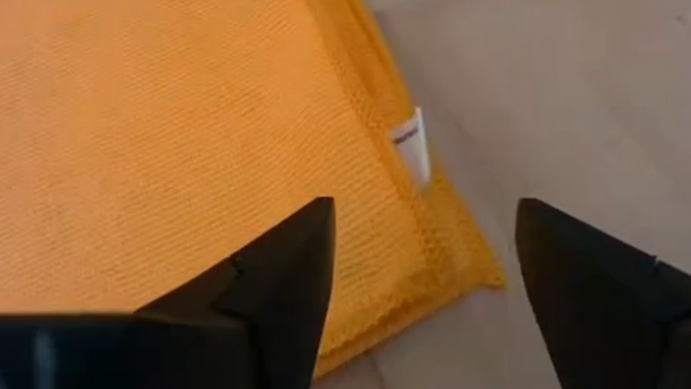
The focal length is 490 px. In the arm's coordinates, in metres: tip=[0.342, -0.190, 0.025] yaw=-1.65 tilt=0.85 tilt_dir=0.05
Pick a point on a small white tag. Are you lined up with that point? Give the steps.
Small white tag: at (410, 147)
Going straight down, the gripper lands at: (441, 251)
Offset right in the picture ≈ -0.008 m
Offset up in the picture ≈ 0.032 m
Picture right, in the arm's axes = (cos(yaw), sin(yaw)) = (cos(-1.65), sin(-1.65)) = (-0.079, -0.997)
Picture up, in the arm's axes = (-sin(yaw), cos(yaw)) = (0.997, -0.079)
Move = offset right * picture right + offset up * picture up = -0.008 * (-0.079, -0.997) + 0.032 * (0.997, -0.079) = (0.033, 0.005) m
Target = tip + move = (0.342, -0.190) + (0.033, 0.005) = (0.375, -0.185) m
Distance to move = sqrt(0.033^2 + 0.005^2) = 0.033 m
Lined up (within 0.02 m)? 0.033 >= 0.02, so no
